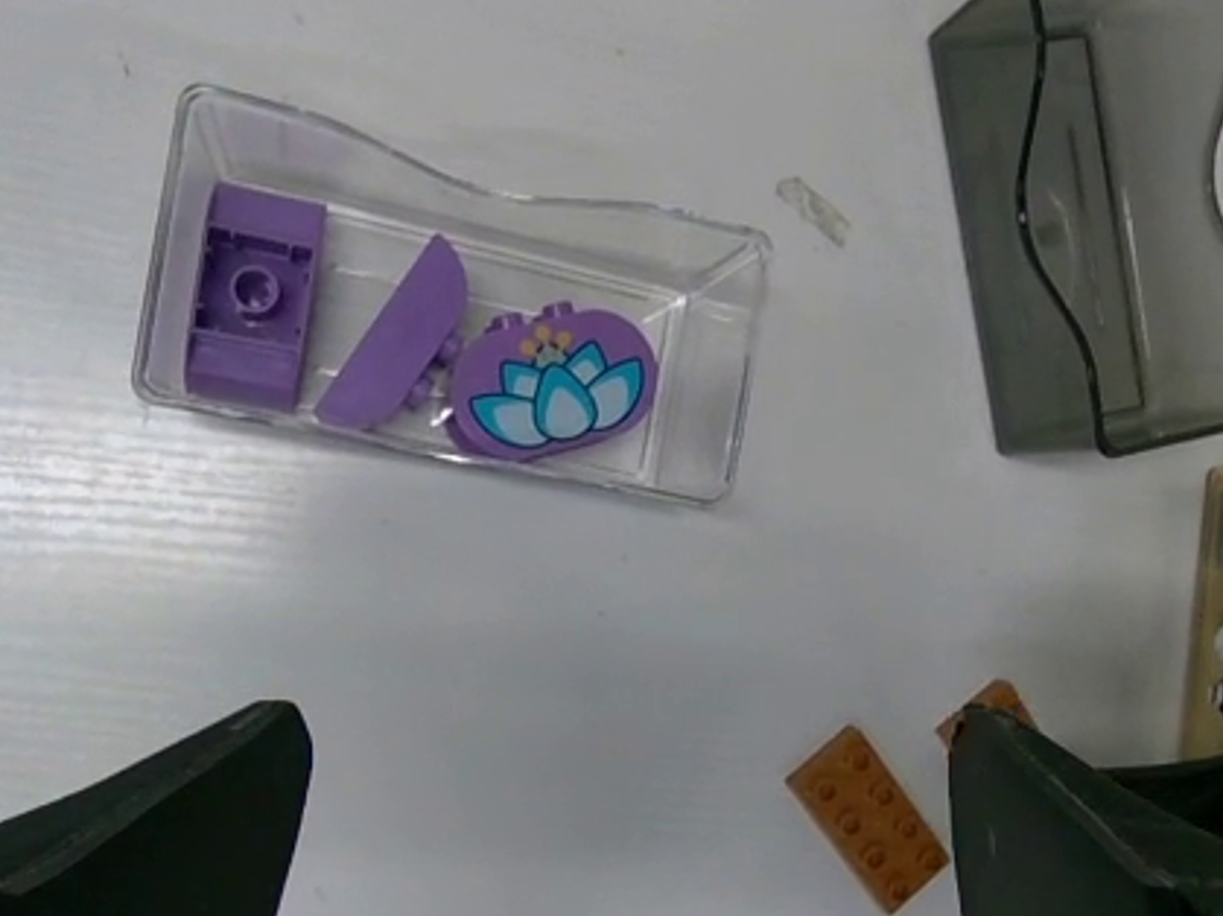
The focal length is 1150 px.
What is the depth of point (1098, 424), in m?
0.36
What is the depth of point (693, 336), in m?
0.39
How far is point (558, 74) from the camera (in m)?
0.37
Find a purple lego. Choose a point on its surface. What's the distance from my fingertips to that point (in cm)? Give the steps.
Where the fingertips would meet: pixel (598, 734), depth ≈ 14.9 cm
Purple lego: pixel (252, 310), depth ≈ 32.3 cm
Ahead = object depth − fingertip depth = 32.3 − 14.9 = 17.4 cm
Right of the fingertips ≈ -10.5 cm
Down from the fingertips ≈ -10.0 cm
Total distance = √(ahead² + right² + down²) = √(17.4² + (-10.5)² + (-10.0)²) = 22.6 cm
